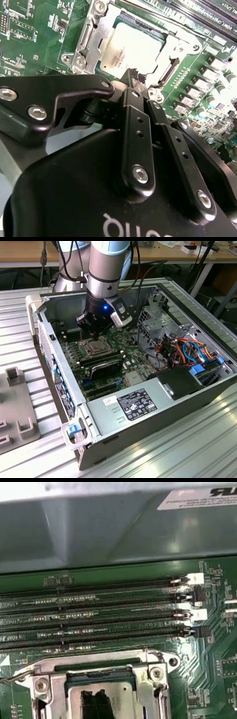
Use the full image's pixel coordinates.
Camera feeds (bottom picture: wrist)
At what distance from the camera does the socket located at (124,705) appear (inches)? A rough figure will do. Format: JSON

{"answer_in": 7}

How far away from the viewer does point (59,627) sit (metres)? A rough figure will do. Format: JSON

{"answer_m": 0.19}

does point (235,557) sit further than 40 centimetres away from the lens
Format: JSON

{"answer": false}

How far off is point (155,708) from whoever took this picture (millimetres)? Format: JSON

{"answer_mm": 190}

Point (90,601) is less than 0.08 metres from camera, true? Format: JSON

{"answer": false}

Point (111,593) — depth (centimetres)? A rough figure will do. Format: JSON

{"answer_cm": 19}

